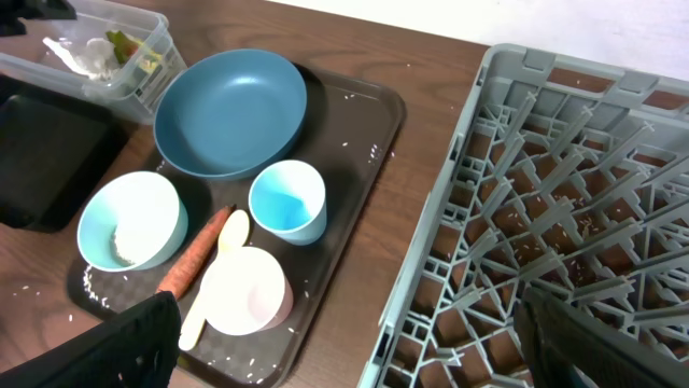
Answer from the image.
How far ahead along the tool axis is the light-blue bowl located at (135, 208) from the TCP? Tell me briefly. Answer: About 12.8 inches.
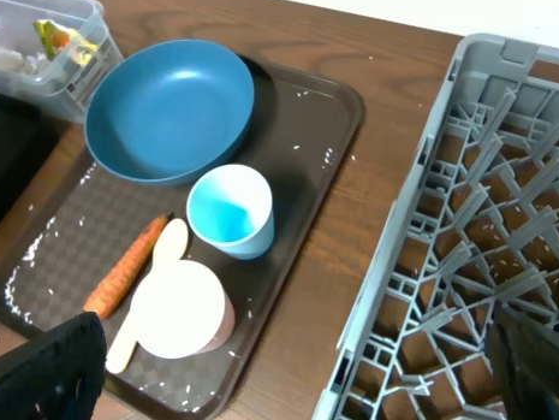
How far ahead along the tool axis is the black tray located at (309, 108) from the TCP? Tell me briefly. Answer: About 16.2 inches.
